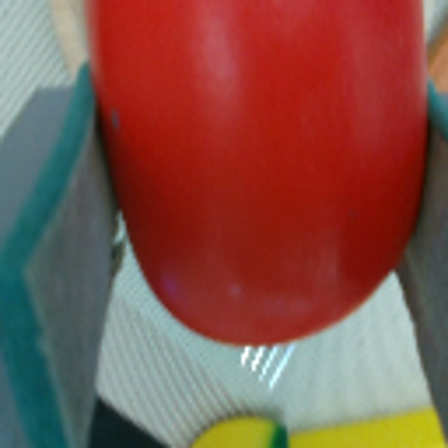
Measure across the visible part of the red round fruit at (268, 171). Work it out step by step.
True size: about 4.8 cm
Endpoints: (113, 171), (421, 171)
Size in the image = 421 - 113 = 308 px
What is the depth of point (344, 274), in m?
0.066
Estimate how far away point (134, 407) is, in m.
0.206
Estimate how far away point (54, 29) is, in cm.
14.9
